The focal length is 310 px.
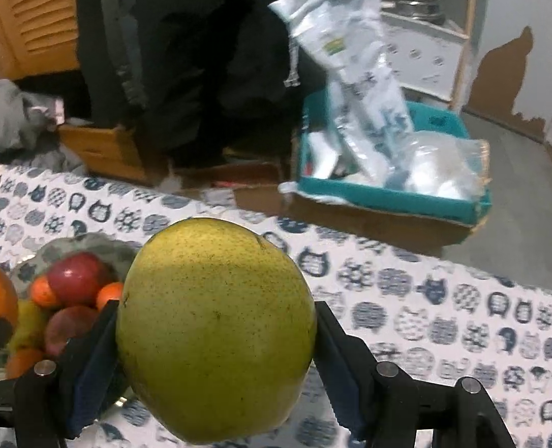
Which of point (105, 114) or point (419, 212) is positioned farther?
point (105, 114)

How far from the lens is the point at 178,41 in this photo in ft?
1.395

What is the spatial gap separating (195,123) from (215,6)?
233 mm

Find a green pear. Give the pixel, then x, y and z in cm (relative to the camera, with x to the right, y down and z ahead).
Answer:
(216, 335), at (-1.6, 3.1, 8.2)

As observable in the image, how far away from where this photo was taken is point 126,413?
0.781 feet

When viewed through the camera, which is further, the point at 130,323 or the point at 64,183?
the point at 64,183

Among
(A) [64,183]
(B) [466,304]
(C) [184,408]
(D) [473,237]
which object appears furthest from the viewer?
(D) [473,237]

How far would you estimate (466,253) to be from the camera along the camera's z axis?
0.828m

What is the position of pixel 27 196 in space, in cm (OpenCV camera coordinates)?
(-42.4, -5.1, 41.6)

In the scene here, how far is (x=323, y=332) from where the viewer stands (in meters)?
0.098

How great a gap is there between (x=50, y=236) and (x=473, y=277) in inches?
23.08

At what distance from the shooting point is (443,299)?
0.324 m

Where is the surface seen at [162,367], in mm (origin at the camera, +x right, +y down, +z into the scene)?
(-32, 42, 80)

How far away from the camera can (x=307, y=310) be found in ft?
0.329

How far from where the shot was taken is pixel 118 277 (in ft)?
1.137

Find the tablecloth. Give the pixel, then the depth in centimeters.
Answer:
(458, 330), 30.8 centimeters

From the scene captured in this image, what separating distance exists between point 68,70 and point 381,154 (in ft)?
2.552

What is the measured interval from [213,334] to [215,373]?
0.012m

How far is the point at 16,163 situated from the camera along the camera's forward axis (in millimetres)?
660
